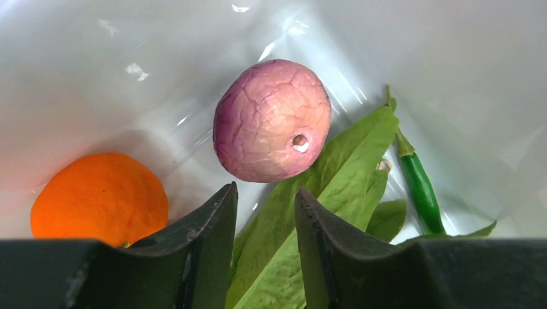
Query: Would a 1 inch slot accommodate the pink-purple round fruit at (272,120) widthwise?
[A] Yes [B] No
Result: B
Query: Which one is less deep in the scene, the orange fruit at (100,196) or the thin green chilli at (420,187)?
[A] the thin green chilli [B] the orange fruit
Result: B
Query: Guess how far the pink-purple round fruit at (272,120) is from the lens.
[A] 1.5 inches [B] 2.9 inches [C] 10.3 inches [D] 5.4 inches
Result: D
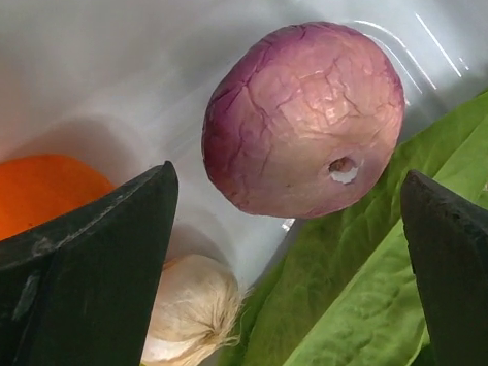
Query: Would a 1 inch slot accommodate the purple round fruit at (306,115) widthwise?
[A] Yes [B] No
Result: B
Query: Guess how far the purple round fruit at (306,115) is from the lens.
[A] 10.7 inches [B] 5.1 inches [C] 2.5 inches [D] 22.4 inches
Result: B
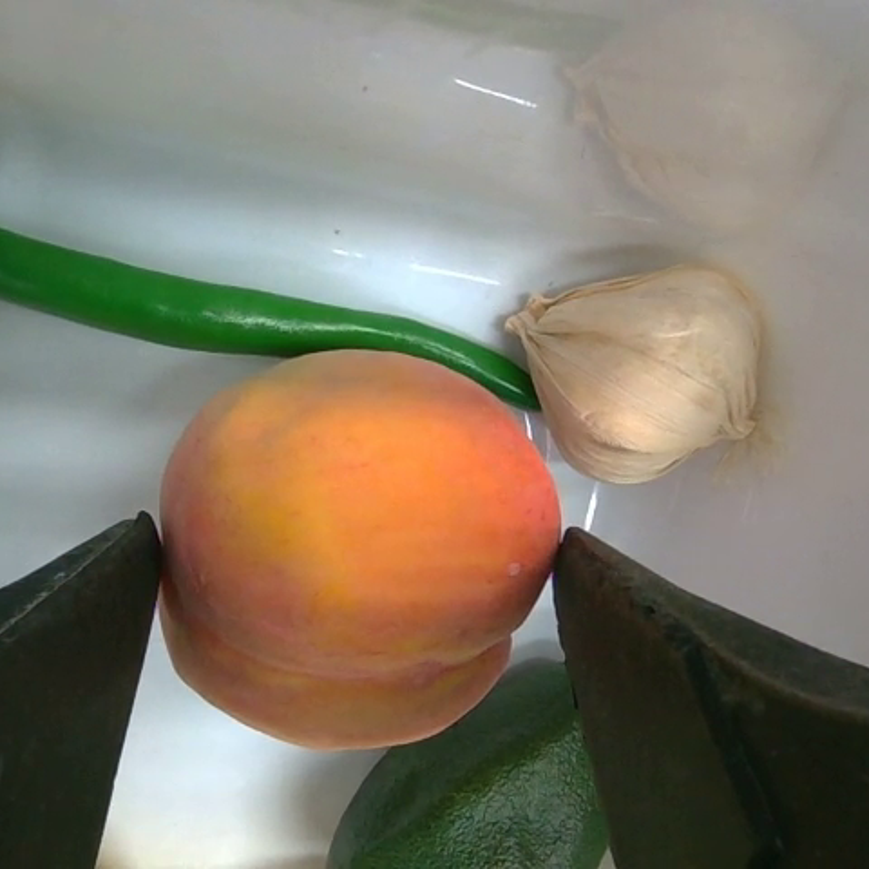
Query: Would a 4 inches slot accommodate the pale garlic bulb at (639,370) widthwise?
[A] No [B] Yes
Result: B
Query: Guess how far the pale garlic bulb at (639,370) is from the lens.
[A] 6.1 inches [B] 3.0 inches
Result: A
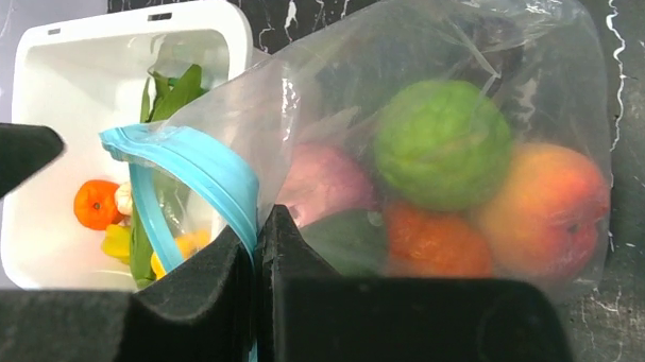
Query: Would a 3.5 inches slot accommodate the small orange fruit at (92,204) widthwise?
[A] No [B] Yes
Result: B
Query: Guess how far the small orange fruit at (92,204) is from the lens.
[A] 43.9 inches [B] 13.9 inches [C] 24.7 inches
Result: C
